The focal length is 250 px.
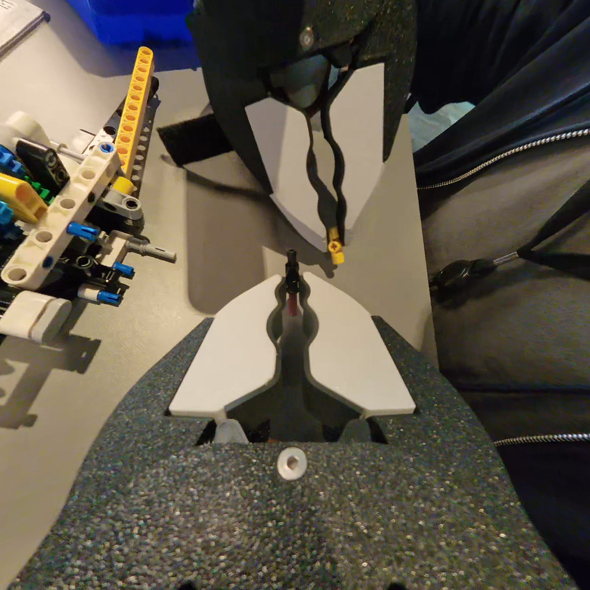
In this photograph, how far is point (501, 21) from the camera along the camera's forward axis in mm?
218

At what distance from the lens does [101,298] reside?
0.12 meters

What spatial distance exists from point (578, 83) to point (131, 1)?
30.4 cm

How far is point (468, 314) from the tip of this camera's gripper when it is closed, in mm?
155

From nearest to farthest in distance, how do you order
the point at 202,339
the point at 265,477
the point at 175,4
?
the point at 265,477
the point at 202,339
the point at 175,4

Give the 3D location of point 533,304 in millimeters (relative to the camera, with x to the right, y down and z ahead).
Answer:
(161, 6, 167)

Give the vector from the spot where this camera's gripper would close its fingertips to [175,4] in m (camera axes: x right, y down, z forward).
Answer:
(-0.079, -0.185, 0.021)

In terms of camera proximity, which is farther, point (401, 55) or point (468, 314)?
point (468, 314)

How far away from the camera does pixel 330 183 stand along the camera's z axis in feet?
0.71

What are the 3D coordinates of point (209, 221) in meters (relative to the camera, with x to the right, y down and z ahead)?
(-0.056, -0.048, 0.162)

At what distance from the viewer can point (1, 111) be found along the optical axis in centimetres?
13.6

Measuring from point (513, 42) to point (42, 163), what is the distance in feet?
1.19

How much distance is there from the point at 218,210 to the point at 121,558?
0.16 meters

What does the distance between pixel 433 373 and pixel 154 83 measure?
22.8 centimetres

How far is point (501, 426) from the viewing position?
0.562 ft

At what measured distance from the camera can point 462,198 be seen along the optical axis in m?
0.23

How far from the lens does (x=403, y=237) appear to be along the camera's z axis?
0.748 ft

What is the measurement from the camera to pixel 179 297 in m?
0.14

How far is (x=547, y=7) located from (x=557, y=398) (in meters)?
0.31

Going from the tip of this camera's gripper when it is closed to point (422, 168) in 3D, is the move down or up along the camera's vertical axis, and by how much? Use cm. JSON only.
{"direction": "up", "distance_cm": 13.0}

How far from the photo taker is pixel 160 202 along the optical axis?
0.15m

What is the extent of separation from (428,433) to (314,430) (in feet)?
0.33

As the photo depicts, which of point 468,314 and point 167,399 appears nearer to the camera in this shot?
point 167,399

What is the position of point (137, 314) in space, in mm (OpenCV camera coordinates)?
(-82, 10, 130)

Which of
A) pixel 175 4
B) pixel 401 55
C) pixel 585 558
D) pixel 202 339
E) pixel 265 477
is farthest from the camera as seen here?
pixel 175 4

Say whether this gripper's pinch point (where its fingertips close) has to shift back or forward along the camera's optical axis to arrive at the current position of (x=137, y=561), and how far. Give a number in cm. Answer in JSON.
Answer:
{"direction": "back", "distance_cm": 10.6}

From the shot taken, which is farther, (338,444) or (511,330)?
(511,330)
